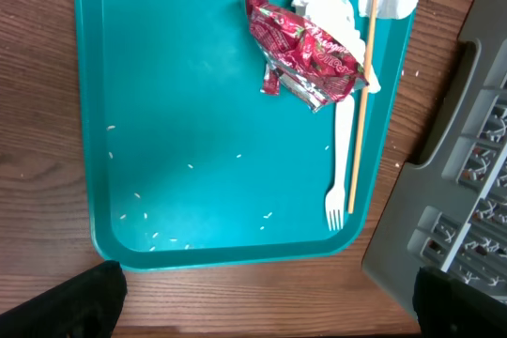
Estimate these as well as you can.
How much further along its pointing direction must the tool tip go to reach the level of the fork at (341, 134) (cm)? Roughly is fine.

roughly 25 centimetres

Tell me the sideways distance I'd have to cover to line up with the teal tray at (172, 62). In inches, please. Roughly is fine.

left: 3 inches

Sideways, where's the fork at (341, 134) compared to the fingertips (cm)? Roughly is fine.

right: 8 centimetres

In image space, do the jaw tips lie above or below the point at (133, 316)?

above

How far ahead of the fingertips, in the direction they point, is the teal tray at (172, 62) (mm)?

roughly 209 millimetres

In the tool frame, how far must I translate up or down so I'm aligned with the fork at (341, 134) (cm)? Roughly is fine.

down: 4 centimetres

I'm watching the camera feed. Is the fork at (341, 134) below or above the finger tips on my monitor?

above

